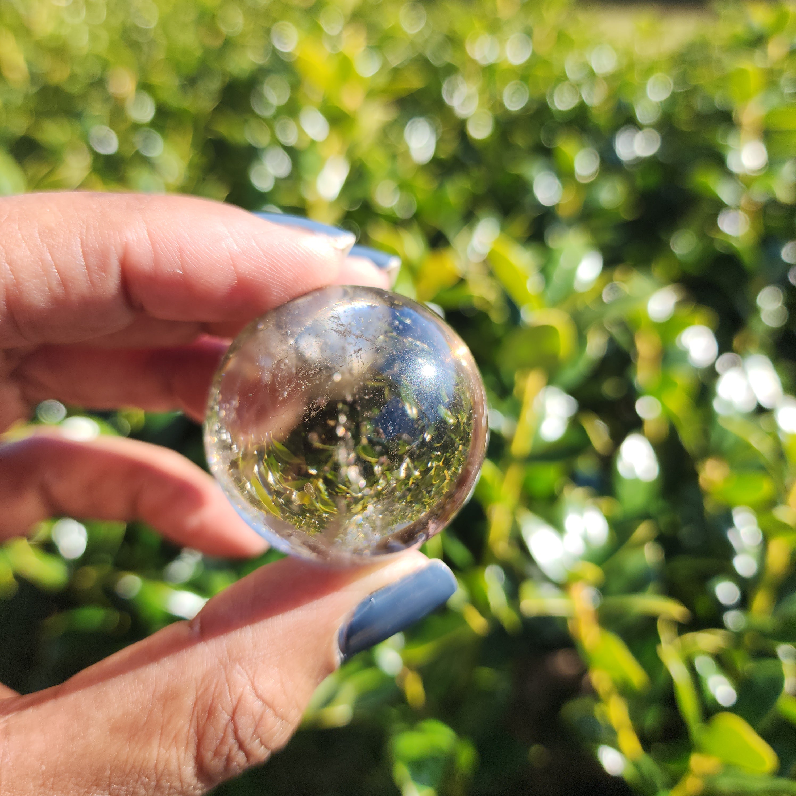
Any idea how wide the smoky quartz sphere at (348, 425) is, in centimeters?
I'd put it at 3.5 centimeters.
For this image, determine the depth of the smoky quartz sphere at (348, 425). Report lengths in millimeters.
98 millimeters or so.
